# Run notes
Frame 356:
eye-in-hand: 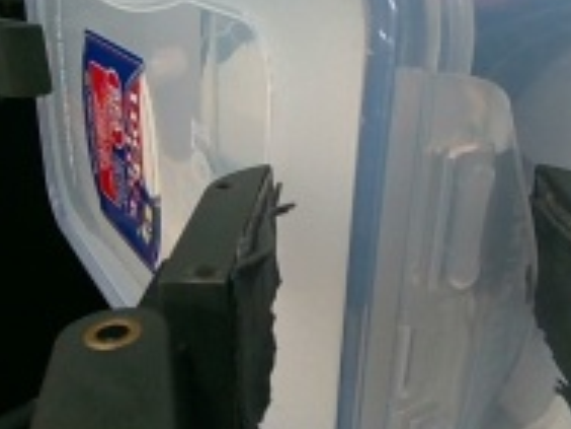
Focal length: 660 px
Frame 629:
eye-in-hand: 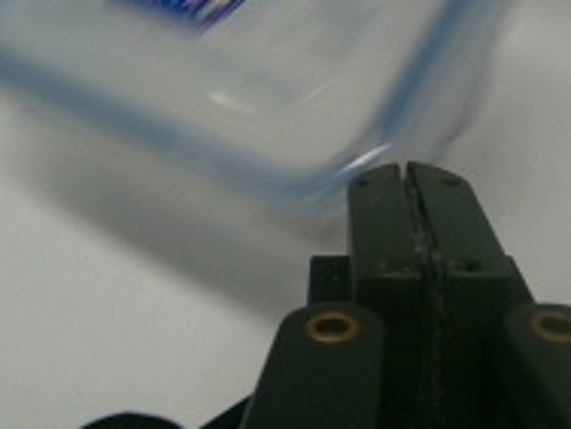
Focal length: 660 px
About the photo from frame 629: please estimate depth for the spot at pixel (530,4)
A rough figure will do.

0.18 m.

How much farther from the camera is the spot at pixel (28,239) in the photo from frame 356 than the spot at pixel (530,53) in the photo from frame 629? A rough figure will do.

1.10 m.

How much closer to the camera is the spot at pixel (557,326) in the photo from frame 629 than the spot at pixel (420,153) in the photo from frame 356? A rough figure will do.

0.03 m.

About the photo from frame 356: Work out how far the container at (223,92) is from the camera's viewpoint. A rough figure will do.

0.17 m.

